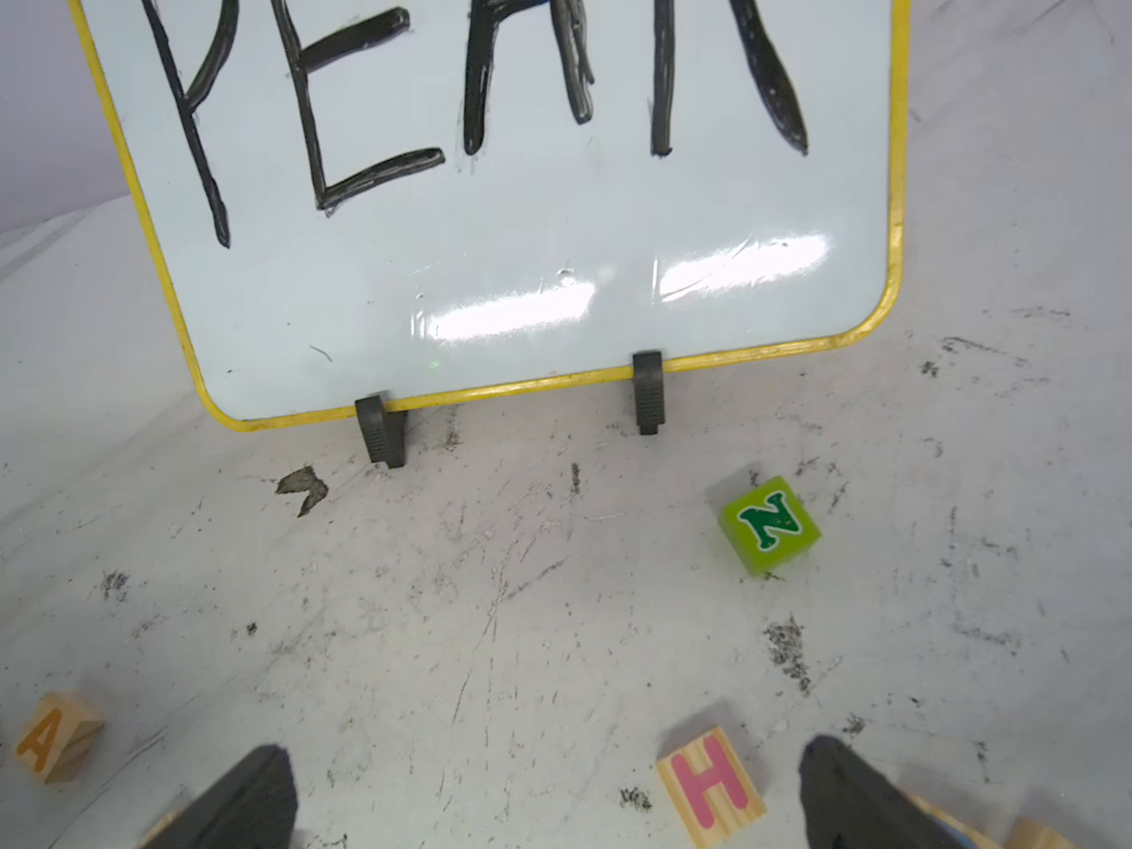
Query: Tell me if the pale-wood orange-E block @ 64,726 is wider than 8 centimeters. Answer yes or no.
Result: no
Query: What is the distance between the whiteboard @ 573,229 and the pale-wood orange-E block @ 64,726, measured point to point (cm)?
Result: Straight line: 33.5 centimeters.
